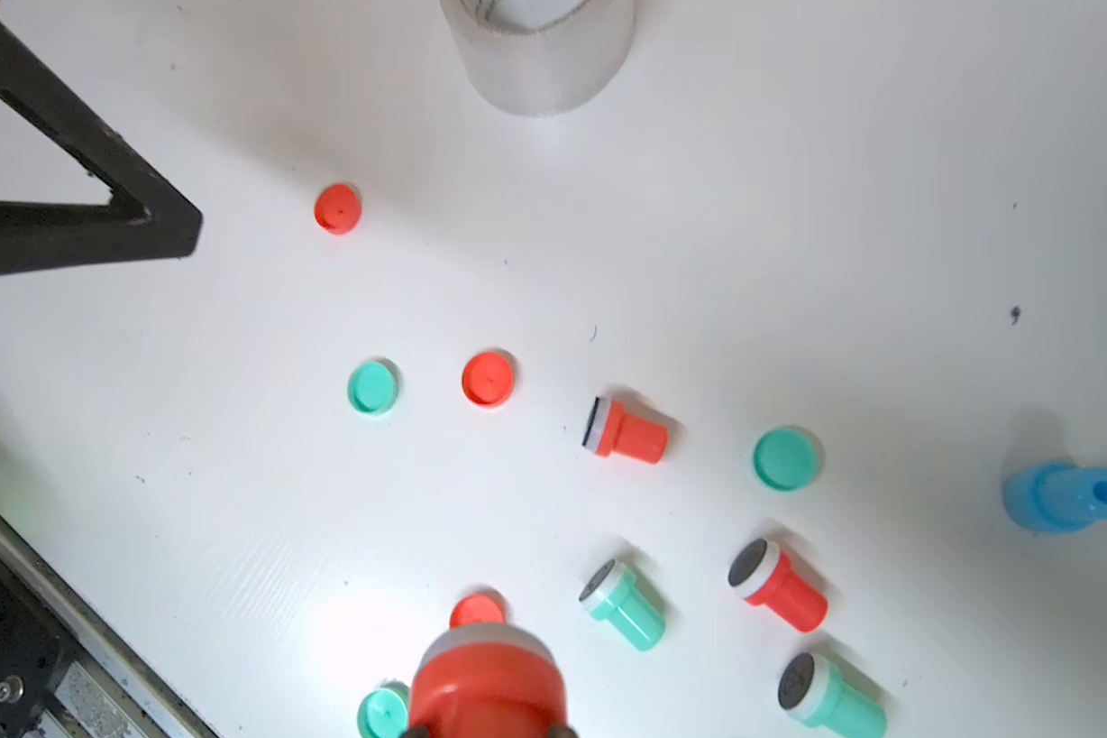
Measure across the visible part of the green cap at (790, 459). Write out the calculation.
Real size ≈ 2.8 cm
Opposite edges: (754, 459), (819, 459)
Size in pixels = 819 - 754 = 65 px
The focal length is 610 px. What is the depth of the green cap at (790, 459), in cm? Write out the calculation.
Distance from the camera = focal length · real size / size in pixels = 610 · 2.8 / 65 = 26.3 cm
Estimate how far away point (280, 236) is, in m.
0.362
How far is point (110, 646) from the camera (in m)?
0.344
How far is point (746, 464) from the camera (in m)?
0.281
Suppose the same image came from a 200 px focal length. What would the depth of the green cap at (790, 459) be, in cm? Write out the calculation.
Distance from the camera = focal length · real size / size in pixels = 200 · 2.8 / 65 = 8.6 cm
